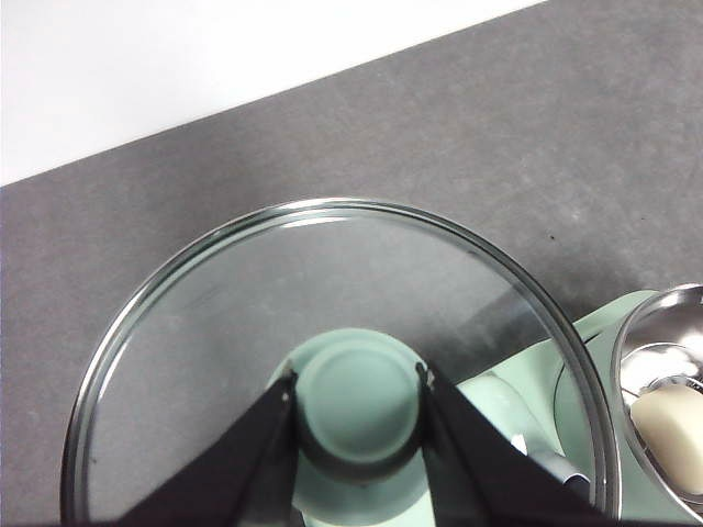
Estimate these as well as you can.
Find which of the smooth bun @ x=672, y=423 and the surface at x=667, y=135 lies farther from the camera.
=> the surface at x=667, y=135
Give me the direct distance from the smooth bun @ x=672, y=423 to the surface at x=500, y=326.
=> Best guess: 6.3 inches.
Depth check: which is nearer the camera, the surface at x=502, y=124 or the surface at x=500, y=326?
=> The surface at x=500, y=326 sits closer.
What's the distance from my viewpoint to the surface at x=439, y=317?
=> Close to 17.8 inches.
